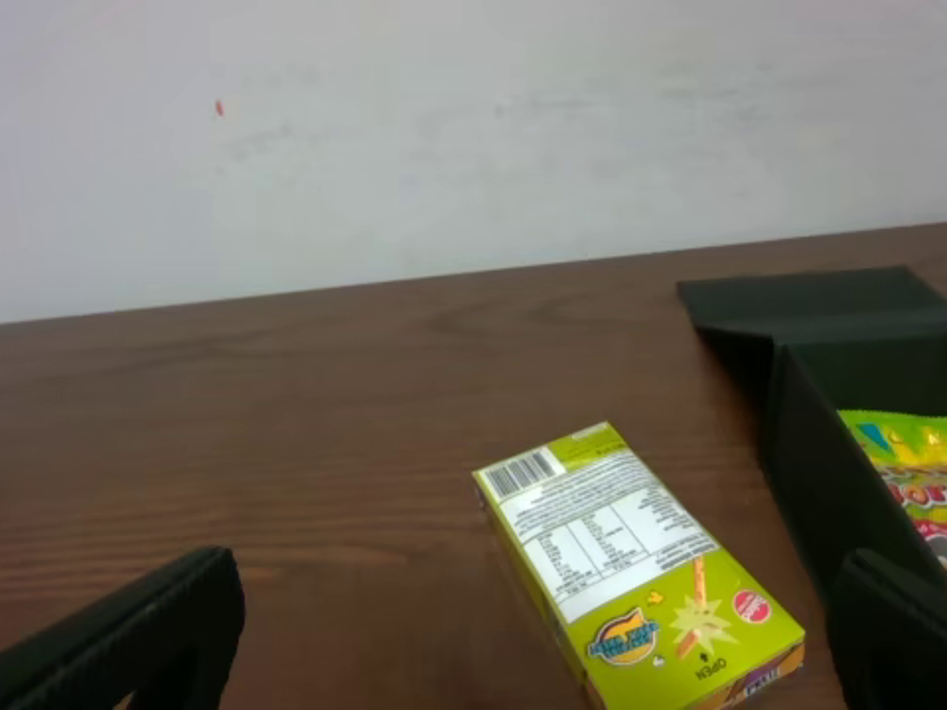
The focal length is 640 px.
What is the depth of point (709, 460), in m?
0.363
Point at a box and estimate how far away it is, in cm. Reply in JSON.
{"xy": [675, 634], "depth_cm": 24.1}
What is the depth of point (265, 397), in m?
0.460
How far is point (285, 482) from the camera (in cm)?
37.7
